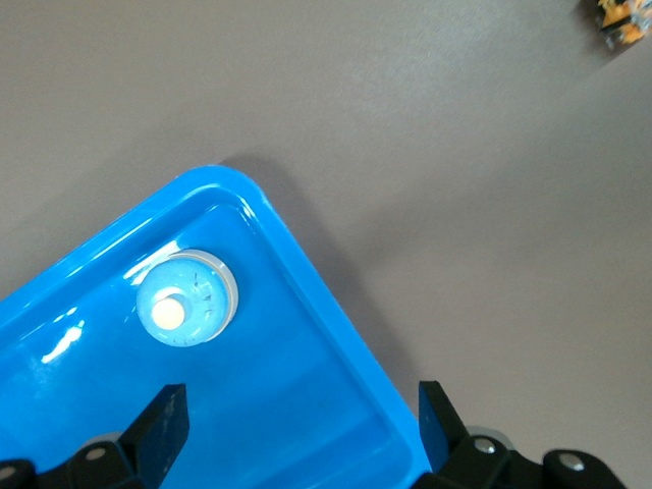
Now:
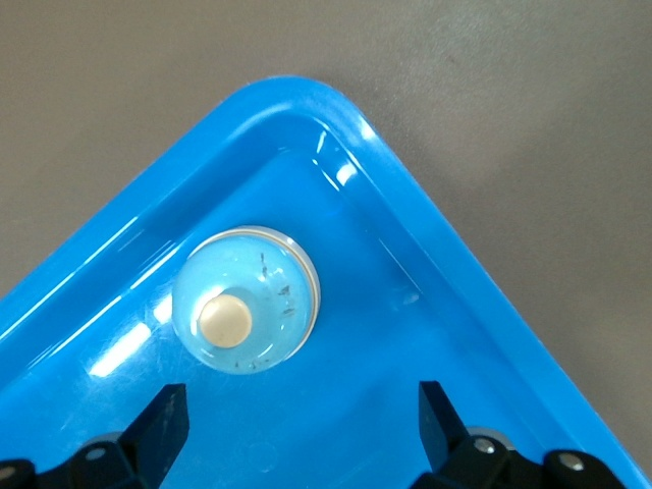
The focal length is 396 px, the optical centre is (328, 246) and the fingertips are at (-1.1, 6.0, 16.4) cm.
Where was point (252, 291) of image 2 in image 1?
[187, 296]
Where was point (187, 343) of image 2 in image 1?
[145, 325]
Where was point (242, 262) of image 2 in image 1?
[183, 277]
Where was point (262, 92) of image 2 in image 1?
[200, 175]
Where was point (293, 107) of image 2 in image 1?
[221, 186]
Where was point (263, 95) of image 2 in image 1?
[201, 177]
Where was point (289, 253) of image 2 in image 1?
[217, 272]
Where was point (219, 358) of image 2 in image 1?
[164, 335]
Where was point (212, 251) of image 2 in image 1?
[166, 267]
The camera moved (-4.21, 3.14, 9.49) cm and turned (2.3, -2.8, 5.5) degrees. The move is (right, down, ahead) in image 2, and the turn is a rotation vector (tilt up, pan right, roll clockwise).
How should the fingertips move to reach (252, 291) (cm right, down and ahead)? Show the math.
In image 1: (187, 296)
Lens distortion: small
With the camera's turn undone = (187, 296) rotated by (-2.3, 2.8, -5.5) degrees = (214, 324)
Shift in x = 214 - 252 = -38 px
Pixels from centre = 214 - 328 = -114 px
Depth = (focal length · move right - pixels from centre · move ahead) / shift = (396 · (-4.21) - (-114) · 9.49) / (-38) = (-1667.16 - (-1081.86)) / (-38) = -585.3 / (-38) = 15.4 cm
Right of the camera = (x - centre x) · depth / focal length = (252 - 328) · 15.4 / 396 = -3.0 cm
Down from the camera = (y - centre y) · depth / focal length = (291 - 246) · 15.4 / 396 = 1.8 cm
From the fingertips = (right, down, depth) - fingertips = (-3.0, 1.8, 15.4) - (-1.1, 6.0, 16.4) = (-1.9, -4.2, -1.0) cm
Is that point where the fingertips would close? no
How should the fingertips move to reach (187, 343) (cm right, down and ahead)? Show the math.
In image 1: (145, 325)
Lens distortion: small, but the point shifts too little to triangulate reliably
Depth ≈ 15.8 cm
Right of the camera = (x - centre x) · depth / focal length = (187 - 328) · 15.8 / 396 = -5.6 cm
Down from the camera = (y - centre y) · depth / focal length = (343 - 246) · 15.8 / 396 = 3.9 cm
From the fingertips = (right, down, depth) - fingertips = (-5.6, 3.9, 15.8) - (-1.1, 6.0, 16.4) = (-4.5, -2.1, -0.6) cm
Is that point where the fingertips would close? no
